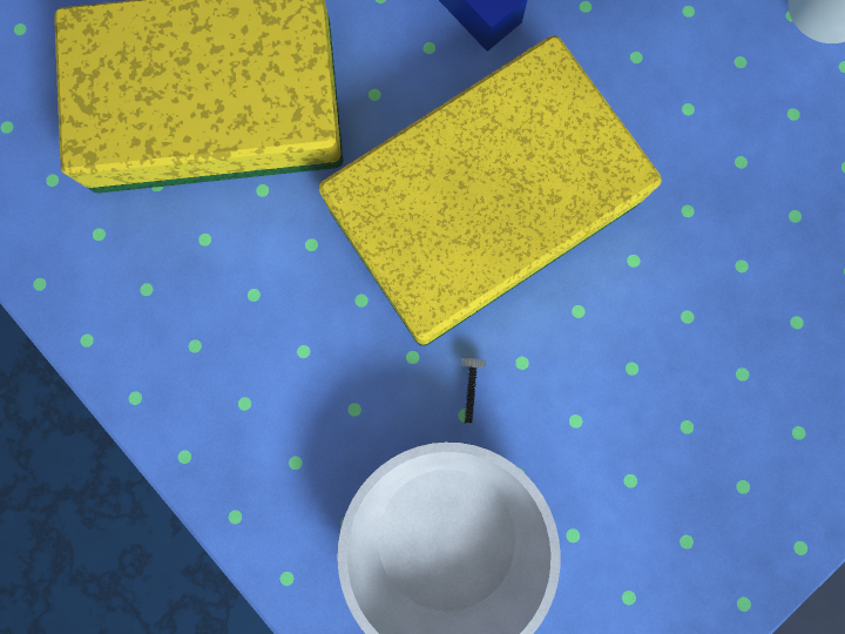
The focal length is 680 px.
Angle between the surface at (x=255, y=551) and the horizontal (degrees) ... 0
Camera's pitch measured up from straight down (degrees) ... 7
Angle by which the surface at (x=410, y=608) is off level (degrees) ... 67
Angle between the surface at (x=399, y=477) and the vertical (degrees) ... 20
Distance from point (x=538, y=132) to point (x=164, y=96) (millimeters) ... 140
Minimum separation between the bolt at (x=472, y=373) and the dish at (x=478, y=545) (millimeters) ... 12
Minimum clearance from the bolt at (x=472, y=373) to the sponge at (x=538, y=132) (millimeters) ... 12
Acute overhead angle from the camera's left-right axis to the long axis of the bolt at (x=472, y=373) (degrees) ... 85
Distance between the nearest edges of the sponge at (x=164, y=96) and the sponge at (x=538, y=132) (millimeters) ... 10
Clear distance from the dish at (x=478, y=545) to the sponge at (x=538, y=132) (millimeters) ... 36
